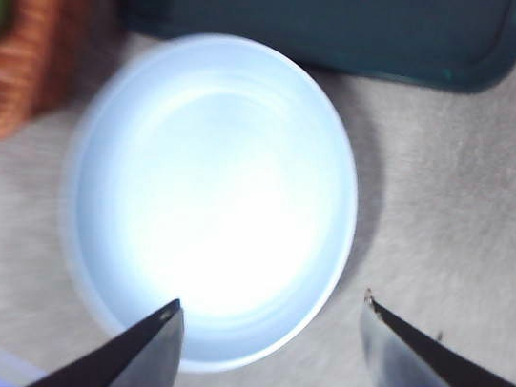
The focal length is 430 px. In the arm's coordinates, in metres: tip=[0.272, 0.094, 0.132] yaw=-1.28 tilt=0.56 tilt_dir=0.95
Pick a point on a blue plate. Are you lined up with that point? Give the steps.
Blue plate: at (208, 191)
Where the gripper would land: (348, 285)
Error right in the picture ≈ -0.092 m
Error up in the picture ≈ 0.060 m
Picture right, in the arm's axes = (cos(yaw), sin(yaw)) = (cos(-1.28), sin(-1.28)) = (0.287, -0.958)
Picture up, in the arm's axes = (-sin(yaw), cos(yaw)) = (0.958, 0.287)
Move = error right × picture right + error up × picture up = -0.092 × (0.287, -0.958) + 0.060 × (0.958, 0.287) = (0.031, 0.105) m
Target = tip + move = (0.272, 0.094) + (0.031, 0.105) = (0.303, 0.199) m
Distance to move = √(0.031² + 0.105²) = 0.109 m
Lined up (within 0.02 m)? 0.109 ≥ 0.02, so no
